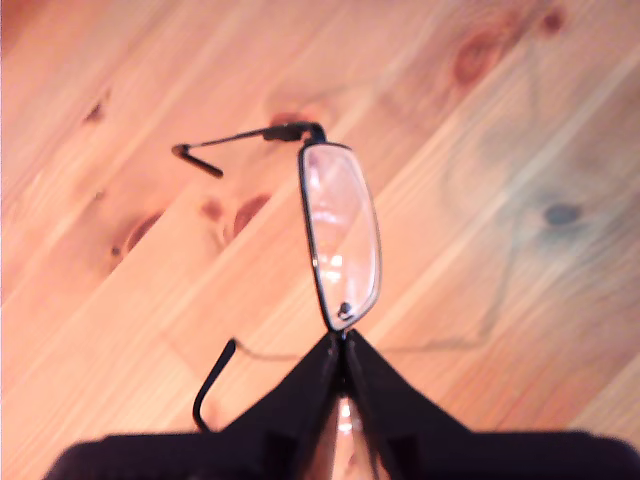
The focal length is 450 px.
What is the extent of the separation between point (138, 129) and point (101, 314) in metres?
0.12

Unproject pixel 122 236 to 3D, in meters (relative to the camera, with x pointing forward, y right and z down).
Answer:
(0.286, -0.129, -0.006)

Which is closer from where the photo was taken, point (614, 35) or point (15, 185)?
point (614, 35)

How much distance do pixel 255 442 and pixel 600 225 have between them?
21.3cm

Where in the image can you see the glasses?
(340, 234)

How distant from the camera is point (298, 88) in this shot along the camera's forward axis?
26.9 cm

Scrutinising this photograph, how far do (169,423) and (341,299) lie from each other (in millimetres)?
188

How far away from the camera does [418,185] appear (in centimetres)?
24.1

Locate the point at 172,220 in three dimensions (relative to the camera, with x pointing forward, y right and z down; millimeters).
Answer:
(278, -95, -15)

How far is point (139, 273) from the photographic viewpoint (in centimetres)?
27.9

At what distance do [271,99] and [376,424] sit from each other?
22.9 cm

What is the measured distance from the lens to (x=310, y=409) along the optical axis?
0.286ft

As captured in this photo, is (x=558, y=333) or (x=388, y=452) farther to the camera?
(x=558, y=333)

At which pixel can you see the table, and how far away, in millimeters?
[480, 149], 236 millimeters

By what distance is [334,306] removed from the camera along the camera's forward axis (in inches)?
4.78

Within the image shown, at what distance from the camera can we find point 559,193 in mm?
222

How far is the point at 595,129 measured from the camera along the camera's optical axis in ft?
0.73

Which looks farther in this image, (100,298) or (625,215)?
(100,298)

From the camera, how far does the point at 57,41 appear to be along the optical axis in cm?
32.5
